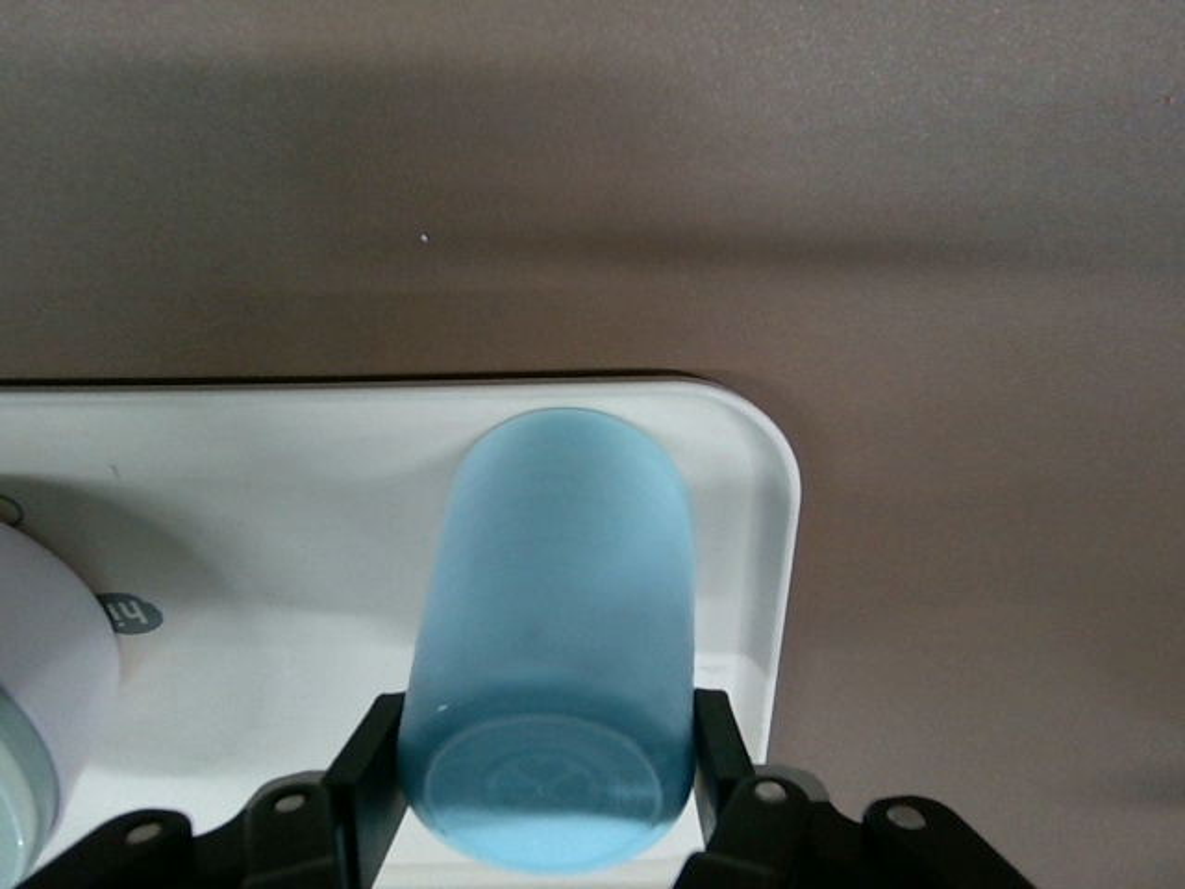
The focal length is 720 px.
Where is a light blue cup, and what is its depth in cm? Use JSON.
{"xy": [548, 749], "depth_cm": 12.3}
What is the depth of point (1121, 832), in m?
0.27
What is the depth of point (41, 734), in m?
0.17
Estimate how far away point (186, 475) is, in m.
0.20
